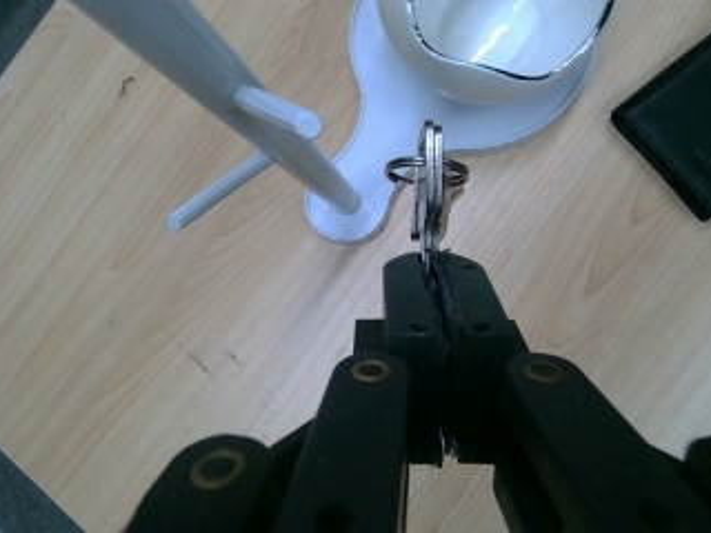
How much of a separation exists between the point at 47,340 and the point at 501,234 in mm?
344

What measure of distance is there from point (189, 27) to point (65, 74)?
0.34 metres

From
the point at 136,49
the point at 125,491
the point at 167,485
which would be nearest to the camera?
the point at 167,485

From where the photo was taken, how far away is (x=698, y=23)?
31.1cm

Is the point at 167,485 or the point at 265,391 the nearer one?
the point at 167,485

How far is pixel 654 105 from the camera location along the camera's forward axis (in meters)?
0.30

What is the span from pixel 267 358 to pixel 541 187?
0.730ft

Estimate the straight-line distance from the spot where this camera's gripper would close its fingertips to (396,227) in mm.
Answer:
226

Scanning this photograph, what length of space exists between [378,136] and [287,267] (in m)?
0.11

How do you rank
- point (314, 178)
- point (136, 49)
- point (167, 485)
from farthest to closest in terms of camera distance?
point (314, 178), point (136, 49), point (167, 485)

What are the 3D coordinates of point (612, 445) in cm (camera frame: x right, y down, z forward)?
(3.0, 2.1, 5.5)

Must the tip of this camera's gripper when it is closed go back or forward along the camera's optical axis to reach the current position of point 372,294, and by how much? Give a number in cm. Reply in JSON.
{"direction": "forward", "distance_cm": 22.1}

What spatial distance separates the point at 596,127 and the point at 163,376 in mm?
350

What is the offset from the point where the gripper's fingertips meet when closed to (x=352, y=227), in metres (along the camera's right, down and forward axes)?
(-0.017, -0.034, 0.214)

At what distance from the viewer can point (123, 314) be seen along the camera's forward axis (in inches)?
14.38

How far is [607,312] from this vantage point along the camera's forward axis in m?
0.30

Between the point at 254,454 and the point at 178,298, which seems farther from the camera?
the point at 178,298

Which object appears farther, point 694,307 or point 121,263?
point 121,263

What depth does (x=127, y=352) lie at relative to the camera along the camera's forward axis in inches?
14.25

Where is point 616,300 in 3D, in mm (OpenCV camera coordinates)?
(170, 22, 304)

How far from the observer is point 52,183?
386 mm

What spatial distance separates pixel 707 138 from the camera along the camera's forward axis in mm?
288

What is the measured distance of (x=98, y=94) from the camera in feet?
1.26

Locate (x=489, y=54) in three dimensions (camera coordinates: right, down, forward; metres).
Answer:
(0.091, -0.143, 0.320)

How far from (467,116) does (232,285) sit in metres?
0.20

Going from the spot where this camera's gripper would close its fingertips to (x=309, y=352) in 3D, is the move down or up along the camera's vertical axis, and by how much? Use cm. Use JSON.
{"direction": "down", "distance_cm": 5.2}

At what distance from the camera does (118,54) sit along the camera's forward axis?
0.39m
